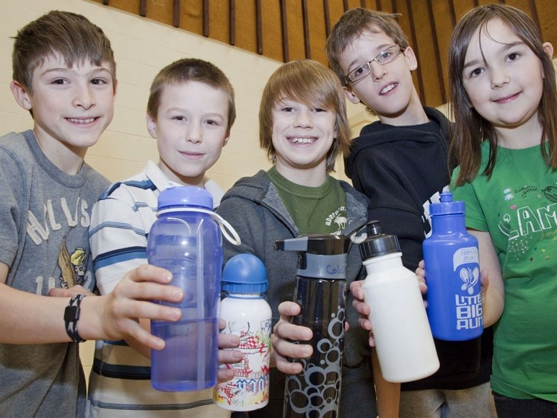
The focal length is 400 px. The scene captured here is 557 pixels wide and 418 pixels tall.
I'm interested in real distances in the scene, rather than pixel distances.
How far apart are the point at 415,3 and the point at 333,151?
307 cm

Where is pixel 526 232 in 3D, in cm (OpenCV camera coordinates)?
(50, 5, 81)

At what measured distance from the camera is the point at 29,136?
880 millimetres

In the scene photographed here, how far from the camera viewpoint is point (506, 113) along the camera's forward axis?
0.88 metres

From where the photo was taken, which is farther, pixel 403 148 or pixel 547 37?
pixel 547 37

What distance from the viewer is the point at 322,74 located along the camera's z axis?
1036 mm

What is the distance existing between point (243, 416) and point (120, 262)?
409 mm

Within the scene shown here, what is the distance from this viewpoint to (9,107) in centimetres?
197

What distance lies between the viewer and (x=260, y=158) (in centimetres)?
279

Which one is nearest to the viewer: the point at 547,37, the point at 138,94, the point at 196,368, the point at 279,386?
the point at 196,368

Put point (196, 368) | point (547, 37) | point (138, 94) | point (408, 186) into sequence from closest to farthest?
point (196, 368), point (408, 186), point (138, 94), point (547, 37)

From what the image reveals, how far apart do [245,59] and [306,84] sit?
196 centimetres

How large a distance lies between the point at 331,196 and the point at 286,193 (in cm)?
12

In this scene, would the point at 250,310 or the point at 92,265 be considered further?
the point at 92,265

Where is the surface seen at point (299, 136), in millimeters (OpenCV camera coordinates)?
(52, -177, 979)

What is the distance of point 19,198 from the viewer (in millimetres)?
758

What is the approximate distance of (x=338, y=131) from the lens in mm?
1059

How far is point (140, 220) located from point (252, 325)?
1.25ft

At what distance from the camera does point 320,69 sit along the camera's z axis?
3.45ft

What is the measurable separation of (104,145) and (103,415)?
170cm

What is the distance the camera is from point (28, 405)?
0.75m

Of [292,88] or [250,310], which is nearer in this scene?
[250,310]

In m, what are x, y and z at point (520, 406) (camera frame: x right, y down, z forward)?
(0.48, 0.39, 0.81)
